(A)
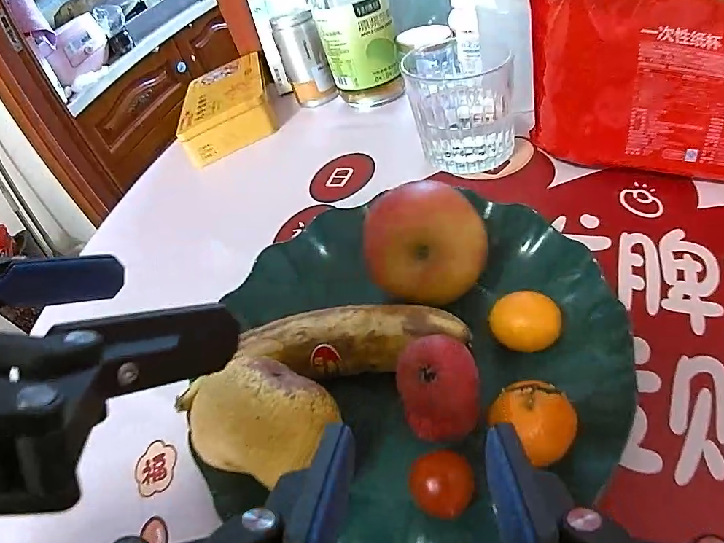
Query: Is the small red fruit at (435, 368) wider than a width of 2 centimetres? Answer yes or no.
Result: Yes.
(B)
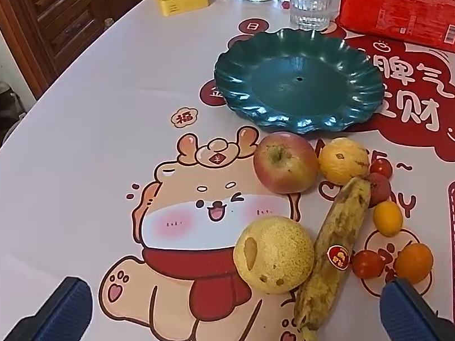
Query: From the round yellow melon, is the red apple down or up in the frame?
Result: Up.
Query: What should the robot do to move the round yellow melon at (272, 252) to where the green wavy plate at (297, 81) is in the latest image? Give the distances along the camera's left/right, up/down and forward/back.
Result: 6.2 centimetres to the right, then 20.1 centimetres up, then 21.2 centimetres forward.
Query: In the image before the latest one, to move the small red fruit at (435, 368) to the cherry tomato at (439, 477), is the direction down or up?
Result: Down.
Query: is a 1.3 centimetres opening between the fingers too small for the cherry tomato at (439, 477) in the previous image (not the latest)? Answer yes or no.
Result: Yes.
